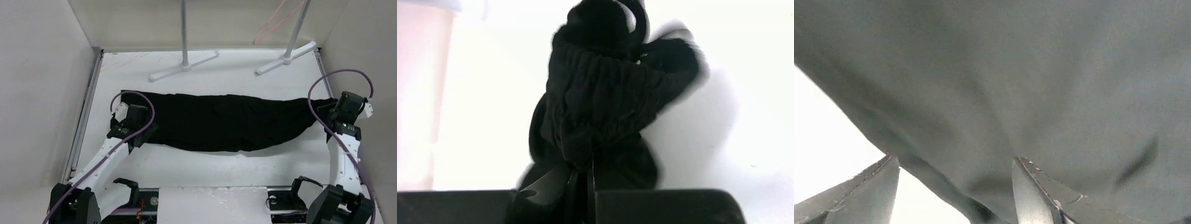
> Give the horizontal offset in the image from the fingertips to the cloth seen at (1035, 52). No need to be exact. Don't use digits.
right five centimetres
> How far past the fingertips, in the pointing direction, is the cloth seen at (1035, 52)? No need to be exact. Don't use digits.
nine centimetres
